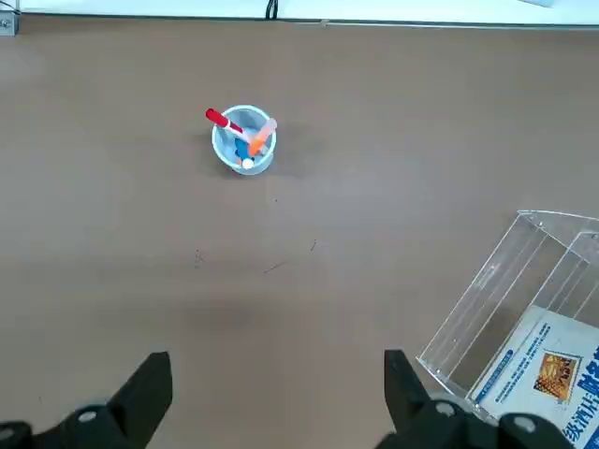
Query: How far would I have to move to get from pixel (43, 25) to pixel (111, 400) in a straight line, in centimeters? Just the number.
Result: 72.6
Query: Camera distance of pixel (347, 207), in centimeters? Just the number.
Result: 61.7
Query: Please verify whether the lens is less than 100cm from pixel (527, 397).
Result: yes
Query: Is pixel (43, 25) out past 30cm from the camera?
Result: yes
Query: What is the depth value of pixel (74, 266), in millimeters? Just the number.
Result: 602
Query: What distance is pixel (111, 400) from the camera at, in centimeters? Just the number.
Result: 10.8
